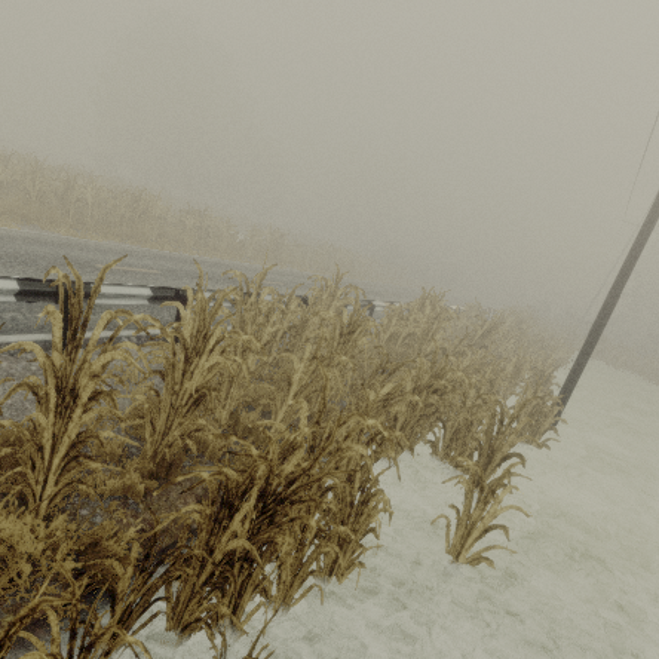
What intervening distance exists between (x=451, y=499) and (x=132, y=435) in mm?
4616

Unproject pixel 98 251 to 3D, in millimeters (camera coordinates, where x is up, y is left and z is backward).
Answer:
(1999, 6040, -12876)

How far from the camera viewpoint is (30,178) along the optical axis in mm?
16335

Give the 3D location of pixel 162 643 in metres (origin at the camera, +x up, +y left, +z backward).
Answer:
(-2.17, 1.15, -3.17)

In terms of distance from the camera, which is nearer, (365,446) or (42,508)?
(42,508)

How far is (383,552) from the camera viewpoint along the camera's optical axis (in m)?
5.20

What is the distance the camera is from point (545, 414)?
9.59 metres

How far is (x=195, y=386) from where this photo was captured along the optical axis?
436cm

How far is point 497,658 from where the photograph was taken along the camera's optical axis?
4.20 meters

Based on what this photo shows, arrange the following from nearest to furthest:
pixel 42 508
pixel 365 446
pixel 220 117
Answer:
pixel 42 508 < pixel 365 446 < pixel 220 117

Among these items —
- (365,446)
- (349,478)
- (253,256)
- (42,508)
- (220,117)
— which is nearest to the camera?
(42,508)

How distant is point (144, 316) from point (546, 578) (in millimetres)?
5659

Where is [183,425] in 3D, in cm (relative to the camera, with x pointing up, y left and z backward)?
(-88, 132, -431)

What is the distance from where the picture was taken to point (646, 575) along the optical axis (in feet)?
21.6

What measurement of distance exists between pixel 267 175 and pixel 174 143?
1521 cm

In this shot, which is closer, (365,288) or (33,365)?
(33,365)

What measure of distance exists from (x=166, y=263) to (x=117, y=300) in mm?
7353

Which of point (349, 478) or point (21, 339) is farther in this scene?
point (21, 339)
